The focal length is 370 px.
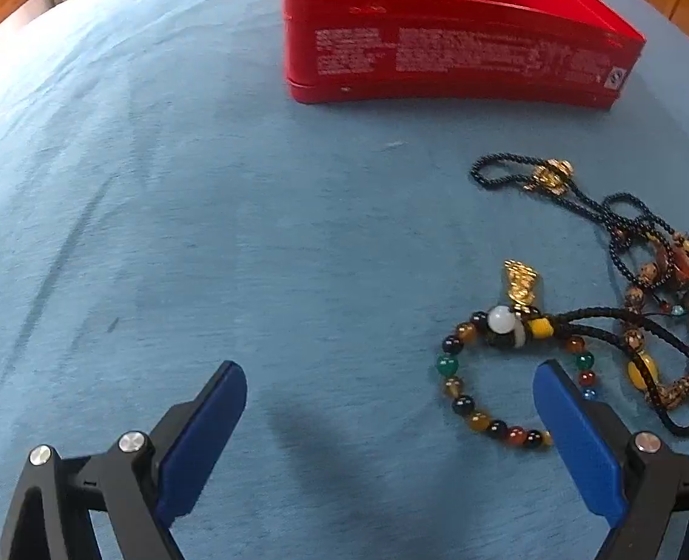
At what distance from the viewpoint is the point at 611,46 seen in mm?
162

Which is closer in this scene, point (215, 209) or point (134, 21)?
point (215, 209)

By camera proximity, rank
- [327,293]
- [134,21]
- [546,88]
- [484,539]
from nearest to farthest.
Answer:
[484,539] < [327,293] < [546,88] < [134,21]

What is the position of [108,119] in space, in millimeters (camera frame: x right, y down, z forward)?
(-169, -108, 205)

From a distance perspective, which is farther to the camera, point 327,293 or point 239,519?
point 327,293

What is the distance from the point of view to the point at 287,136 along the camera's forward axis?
187 mm

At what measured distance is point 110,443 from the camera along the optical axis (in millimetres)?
119

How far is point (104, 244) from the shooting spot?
0.159 m

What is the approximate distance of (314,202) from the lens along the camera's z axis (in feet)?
0.550

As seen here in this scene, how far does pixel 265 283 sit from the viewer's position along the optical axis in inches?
5.91

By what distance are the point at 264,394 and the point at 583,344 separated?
5.07 inches

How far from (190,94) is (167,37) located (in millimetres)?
124

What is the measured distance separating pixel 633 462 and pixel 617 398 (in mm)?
88

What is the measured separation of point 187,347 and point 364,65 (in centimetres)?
16.6

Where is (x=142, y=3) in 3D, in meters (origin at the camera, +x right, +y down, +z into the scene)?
(-0.276, -0.345, 0.328)

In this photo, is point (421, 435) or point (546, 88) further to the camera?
point (546, 88)

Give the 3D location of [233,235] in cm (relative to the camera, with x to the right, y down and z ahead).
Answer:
(-5.0, -1.9, 16.0)

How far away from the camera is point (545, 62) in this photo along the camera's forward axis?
0.586 feet

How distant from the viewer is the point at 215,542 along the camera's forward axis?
10.5cm

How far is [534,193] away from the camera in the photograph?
0.172 meters

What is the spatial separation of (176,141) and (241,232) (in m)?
0.083

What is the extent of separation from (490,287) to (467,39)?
138mm

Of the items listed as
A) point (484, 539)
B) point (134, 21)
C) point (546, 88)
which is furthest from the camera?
point (134, 21)
